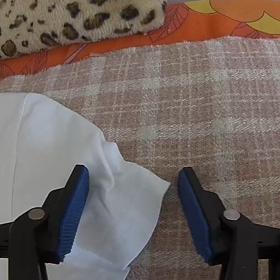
Which is nearer in depth, the plaid blanket at (256, 122) or pixel (13, 154)? Use a full sentence. The plaid blanket at (256, 122) and pixel (13, 154) differ in depth, and the closer of them is the plaid blanket at (256, 122).
Which is nearer in depth, pixel (100, 175) or the white t-shirt at (2, 176)? Use a full sentence. Pixel (100, 175) and the white t-shirt at (2, 176) differ in depth, and the closer of them is pixel (100, 175).
Which is nearer in depth, pixel (173, 153) or pixel (118, 97)? Use a full sentence. Pixel (173, 153) and pixel (118, 97) differ in depth, and the closer of them is pixel (173, 153).
Which is nearer in depth, pixel (103, 0) or pixel (82, 180)? Use a full sentence. Pixel (103, 0) and pixel (82, 180) differ in depth, and the closer of them is pixel (82, 180).
Measure how far the white t-shirt at (2, 176) and the plaid blanket at (256, 122) are from each other. Report lengths in inches. Use a full sentence. The straight-line distance between the white t-shirt at (2, 176) and the plaid blanket at (256, 122) is 7.6 inches.
Is pixel (201, 240) in excess of 1.5 inches from the lens? True or false? true
Distance, pixel (201, 240) to pixel (103, 0) (inches)? Use a full sentence. The distance from pixel (201, 240) to pixel (103, 0) is 7.2 inches.
